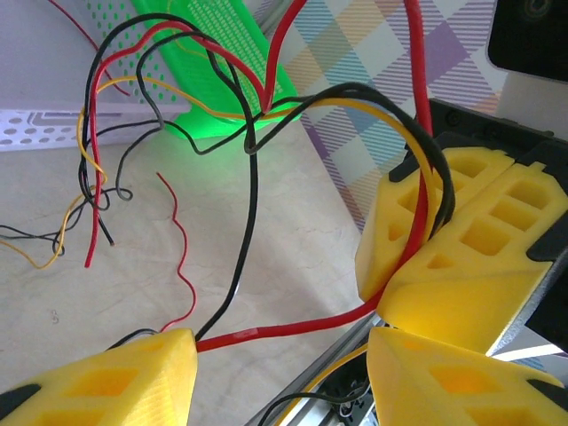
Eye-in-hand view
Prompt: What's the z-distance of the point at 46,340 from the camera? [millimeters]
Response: about 265 mm

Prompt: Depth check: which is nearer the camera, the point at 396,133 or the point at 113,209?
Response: the point at 113,209

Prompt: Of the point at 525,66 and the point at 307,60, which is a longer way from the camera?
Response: the point at 307,60

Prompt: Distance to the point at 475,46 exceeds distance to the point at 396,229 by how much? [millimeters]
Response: about 563 mm

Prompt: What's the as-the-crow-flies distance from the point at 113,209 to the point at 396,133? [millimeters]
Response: about 615 mm

